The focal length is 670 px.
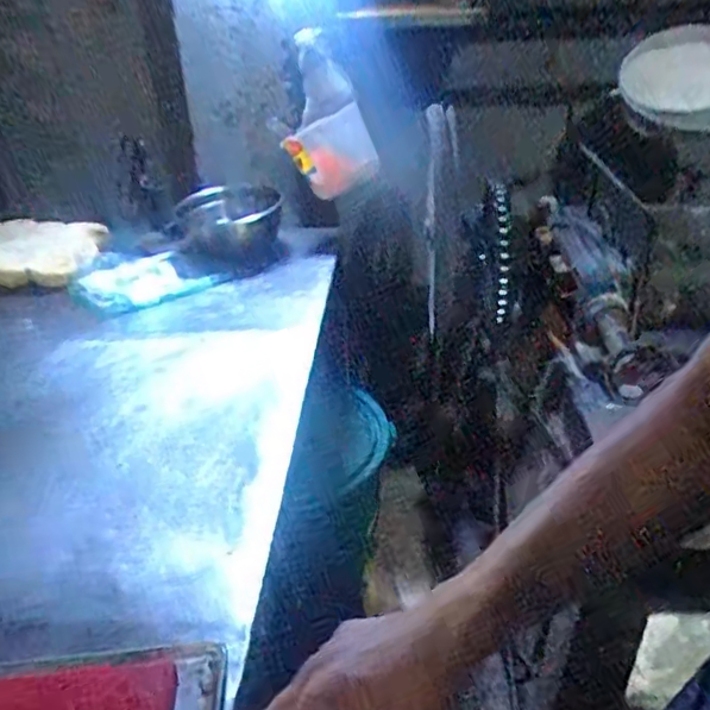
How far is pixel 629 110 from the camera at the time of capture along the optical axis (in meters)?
1.124

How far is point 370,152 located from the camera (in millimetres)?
1293

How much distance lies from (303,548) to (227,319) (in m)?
0.429

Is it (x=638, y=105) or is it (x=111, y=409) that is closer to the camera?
(x=111, y=409)

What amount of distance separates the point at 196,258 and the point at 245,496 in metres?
0.699

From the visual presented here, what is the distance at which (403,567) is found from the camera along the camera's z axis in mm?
1482

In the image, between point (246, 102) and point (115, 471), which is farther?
point (246, 102)

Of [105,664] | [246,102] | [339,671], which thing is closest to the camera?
[339,671]

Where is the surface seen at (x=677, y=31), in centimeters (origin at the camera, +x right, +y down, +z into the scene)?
(54.2, -54.3, 113.9)

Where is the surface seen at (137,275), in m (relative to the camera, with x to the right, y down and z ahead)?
(-0.391, -0.142, 1.213)

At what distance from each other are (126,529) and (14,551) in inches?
3.98

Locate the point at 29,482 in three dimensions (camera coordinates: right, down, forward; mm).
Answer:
(-357, 140, 734)

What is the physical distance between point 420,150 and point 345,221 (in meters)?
0.205

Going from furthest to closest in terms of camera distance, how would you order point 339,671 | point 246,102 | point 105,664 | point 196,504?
point 246,102, point 196,504, point 105,664, point 339,671

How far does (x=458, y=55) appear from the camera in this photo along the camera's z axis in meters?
1.170

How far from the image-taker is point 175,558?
0.634 m

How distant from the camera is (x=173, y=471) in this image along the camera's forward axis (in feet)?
2.476

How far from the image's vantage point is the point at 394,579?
1.480 m

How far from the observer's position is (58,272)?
1237mm

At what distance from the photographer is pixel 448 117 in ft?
3.777

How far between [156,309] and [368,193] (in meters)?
0.491

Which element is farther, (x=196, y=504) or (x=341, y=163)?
(x=341, y=163)

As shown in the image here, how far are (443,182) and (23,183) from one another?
833mm
